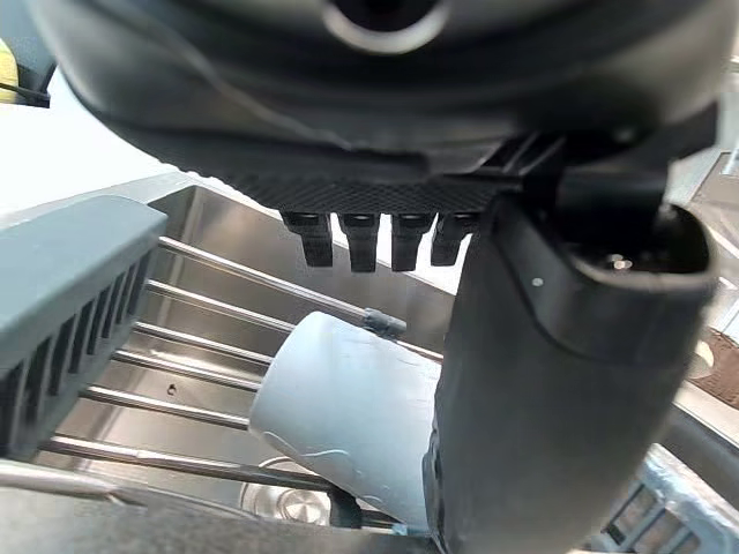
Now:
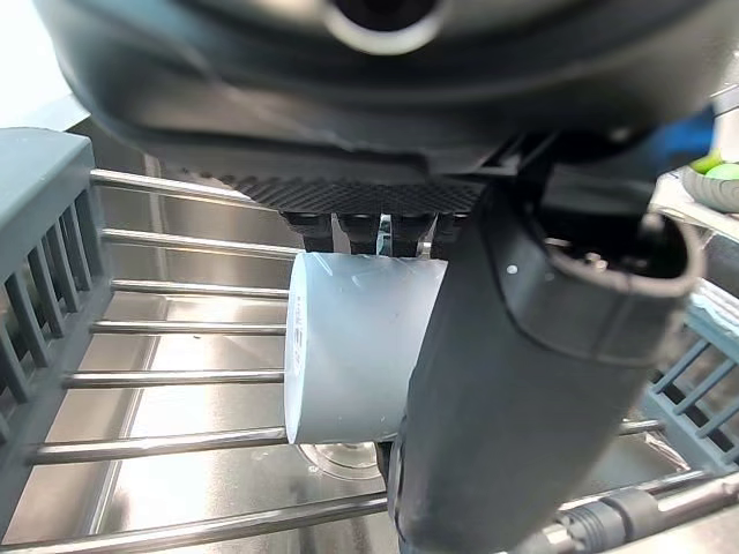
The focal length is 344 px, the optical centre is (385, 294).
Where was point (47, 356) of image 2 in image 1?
[82, 365]
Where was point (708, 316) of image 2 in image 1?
hidden
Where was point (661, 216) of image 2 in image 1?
on the gripper
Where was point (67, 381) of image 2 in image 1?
[84, 391]
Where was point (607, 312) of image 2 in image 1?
on the gripper
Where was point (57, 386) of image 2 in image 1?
[77, 392]
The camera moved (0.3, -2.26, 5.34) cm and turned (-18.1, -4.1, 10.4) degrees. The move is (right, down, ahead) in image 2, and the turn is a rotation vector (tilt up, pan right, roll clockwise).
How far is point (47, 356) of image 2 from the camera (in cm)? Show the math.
Match in image 1: (82, 365)
Lens distortion: small
With the camera's turn undone = (82, 365) rotated by (18.1, 4.1, -10.4) degrees = (139, 302)
Parallax in x = 139 − 47 = 92 px
Pixels from centre = 139 − 385 = -246 px
Depth = (focal length × move right − pixels from centre × move ahead) / parallax = (344 × 0.3 − (-246) × 5.34) / 92 = (103.2 − (-1313.64)) / 92 = 1416.84 / 92 = 15.4 cm
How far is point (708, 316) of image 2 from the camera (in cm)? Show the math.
Match in image 1: hidden, so can't triangulate
Estimated depth ≈ 22.4 cm
